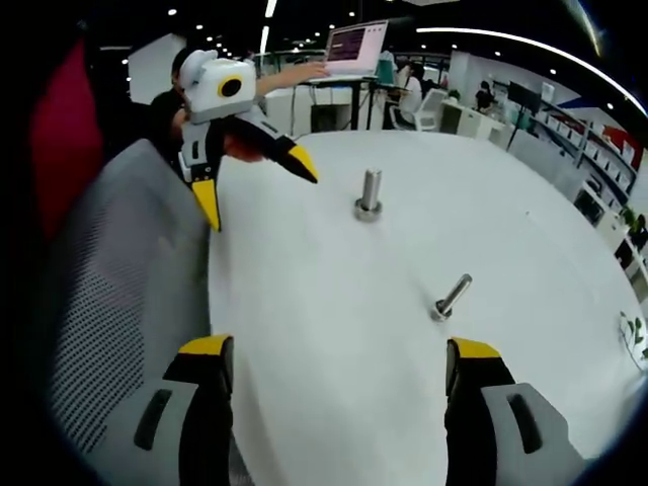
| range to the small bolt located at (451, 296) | 15.9 centimetres. |
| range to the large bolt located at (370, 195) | 25.4 centimetres. |
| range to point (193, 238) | 25.5 centimetres. |
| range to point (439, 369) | 14.6 centimetres. |
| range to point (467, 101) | 274.9 centimetres. |
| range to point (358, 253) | 23.7 centimetres. |
